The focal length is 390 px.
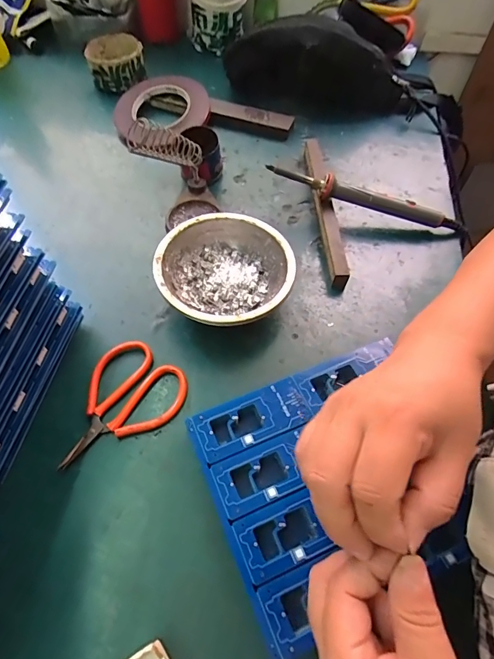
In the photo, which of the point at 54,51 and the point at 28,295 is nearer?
the point at 28,295

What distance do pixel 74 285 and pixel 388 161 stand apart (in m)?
0.42

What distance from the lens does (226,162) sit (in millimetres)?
510

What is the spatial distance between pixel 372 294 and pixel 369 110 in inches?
12.92

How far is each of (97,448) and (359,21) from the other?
67.5 cm

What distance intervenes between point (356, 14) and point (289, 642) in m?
0.74

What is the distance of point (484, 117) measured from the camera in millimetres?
714

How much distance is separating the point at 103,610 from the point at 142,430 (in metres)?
0.12

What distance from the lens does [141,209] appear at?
46.0 centimetres

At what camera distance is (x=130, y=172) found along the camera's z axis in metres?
0.48

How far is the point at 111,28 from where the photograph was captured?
0.61 metres

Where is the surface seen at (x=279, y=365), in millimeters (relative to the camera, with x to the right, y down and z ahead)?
(29, 33, 366)

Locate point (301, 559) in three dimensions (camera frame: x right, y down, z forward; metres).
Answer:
(0.036, 0.154, 0.269)

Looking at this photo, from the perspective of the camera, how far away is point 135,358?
0.36m

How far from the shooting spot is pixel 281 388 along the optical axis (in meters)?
0.33

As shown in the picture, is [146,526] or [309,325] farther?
[309,325]

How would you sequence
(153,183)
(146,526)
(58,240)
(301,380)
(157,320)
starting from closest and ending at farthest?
(146,526), (301,380), (157,320), (58,240), (153,183)

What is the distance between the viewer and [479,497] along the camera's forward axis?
9.21 inches

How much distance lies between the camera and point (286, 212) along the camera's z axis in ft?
1.53

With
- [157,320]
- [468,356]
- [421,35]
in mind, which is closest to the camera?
[468,356]

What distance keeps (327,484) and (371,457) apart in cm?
2.5

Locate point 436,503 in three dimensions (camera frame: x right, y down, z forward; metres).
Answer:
(0.089, 0.083, 0.194)

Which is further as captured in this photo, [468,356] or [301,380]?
[301,380]
